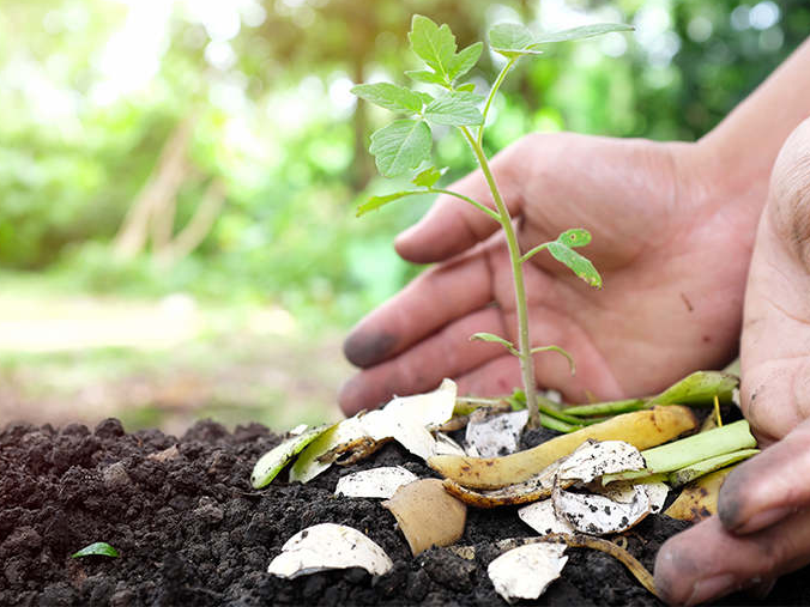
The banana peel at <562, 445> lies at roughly 32 cm from the camera.
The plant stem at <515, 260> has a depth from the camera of 33 cm.
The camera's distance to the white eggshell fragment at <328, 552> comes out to 26 cm.
